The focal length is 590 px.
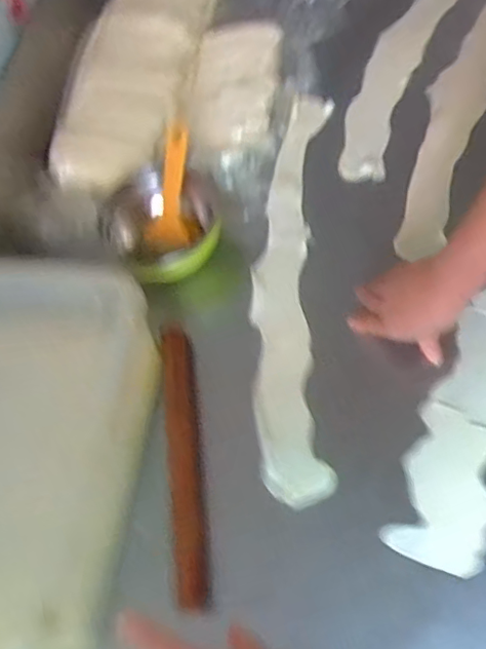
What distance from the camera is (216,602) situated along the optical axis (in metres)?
0.540

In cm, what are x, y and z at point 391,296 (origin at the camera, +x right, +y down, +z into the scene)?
(15.2, -2.6, 58.4)

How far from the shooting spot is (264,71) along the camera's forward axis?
85.2cm

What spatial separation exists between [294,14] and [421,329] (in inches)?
22.86

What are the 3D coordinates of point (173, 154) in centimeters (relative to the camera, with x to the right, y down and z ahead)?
(-7.1, -19.4, 75.3)

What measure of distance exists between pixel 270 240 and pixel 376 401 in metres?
0.251

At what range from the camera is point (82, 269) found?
24.50 inches

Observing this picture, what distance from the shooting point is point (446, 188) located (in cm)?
72.0

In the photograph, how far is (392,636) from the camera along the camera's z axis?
497 millimetres

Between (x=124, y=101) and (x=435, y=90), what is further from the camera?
(x=124, y=101)

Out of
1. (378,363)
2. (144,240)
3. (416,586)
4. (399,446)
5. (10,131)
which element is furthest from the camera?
(10,131)

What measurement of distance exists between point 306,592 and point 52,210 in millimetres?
544

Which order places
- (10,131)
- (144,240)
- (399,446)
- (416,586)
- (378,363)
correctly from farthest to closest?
(10,131) → (144,240) → (378,363) → (399,446) → (416,586)

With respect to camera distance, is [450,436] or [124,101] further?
[124,101]

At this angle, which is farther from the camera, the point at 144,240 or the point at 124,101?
the point at 124,101

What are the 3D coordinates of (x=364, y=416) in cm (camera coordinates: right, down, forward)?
(13.1, 9.9, 60.8)

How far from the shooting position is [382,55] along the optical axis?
83.4 centimetres

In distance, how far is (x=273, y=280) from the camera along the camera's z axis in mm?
715

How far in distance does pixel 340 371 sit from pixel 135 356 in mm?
214

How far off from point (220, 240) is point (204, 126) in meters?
0.176

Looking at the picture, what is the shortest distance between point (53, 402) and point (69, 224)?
0.890ft

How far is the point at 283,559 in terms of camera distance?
0.553 metres

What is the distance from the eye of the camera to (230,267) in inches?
28.68
